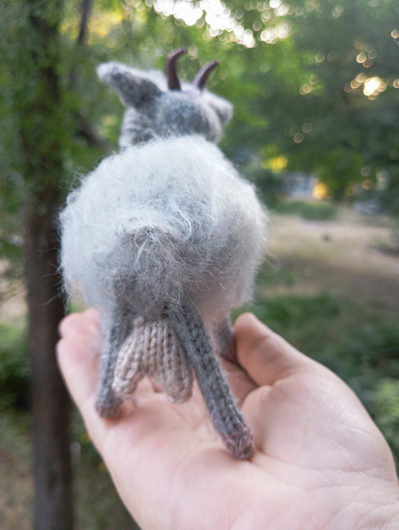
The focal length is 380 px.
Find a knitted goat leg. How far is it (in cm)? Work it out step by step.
Pixel: (212, 381)
Edges: (180, 306), (245, 458)
Span in the image = sqrt((245 - 180)^2 + (458 - 306)^2) = 165 px
Actual span ≈ 5.3 cm
Depth = focal length * actual span / span in the image = 380 * 5.3 / 165 = 12.2 cm
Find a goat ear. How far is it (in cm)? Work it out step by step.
Pixel: (130, 83)
Edges: (97, 68), (158, 95)
Span in the image = sqrt((158 - 97)^2 + (95 - 68)^2) = 67 px
Actual span ≈ 2.4 cm
Depth = focal length * actual span / span in the image = 380 * 2.4 / 67 = 13.6 cm
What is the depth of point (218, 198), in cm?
10.9
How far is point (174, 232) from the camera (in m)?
0.101
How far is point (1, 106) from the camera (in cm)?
17.6
